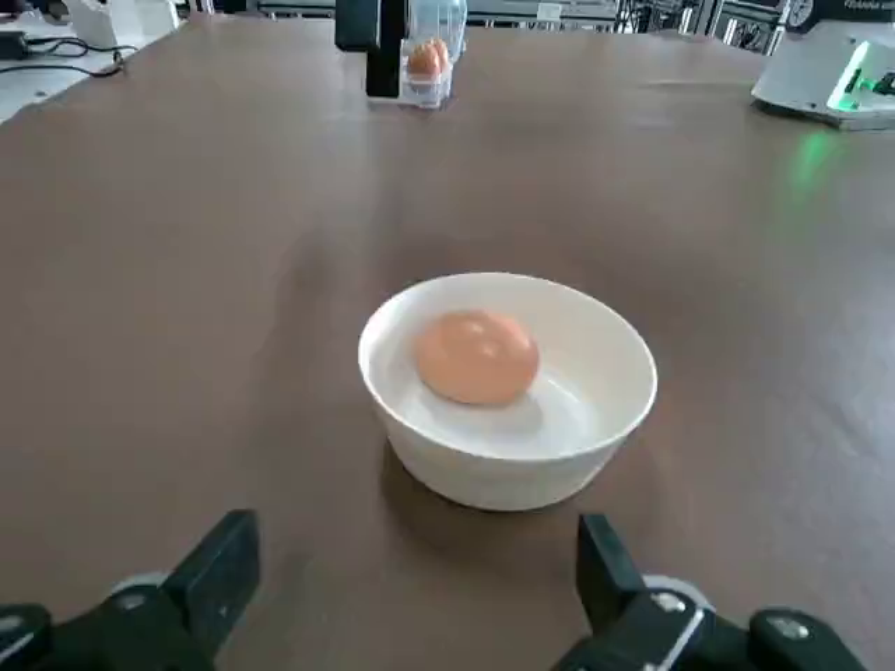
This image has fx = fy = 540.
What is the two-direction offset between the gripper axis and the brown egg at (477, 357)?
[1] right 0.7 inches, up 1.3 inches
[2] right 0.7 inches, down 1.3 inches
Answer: [1] right 0.7 inches, up 1.3 inches
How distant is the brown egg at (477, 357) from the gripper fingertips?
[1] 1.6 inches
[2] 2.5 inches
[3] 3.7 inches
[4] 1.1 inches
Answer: [3] 3.7 inches
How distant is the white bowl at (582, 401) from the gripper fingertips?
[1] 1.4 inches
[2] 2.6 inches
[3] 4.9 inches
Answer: [3] 4.9 inches
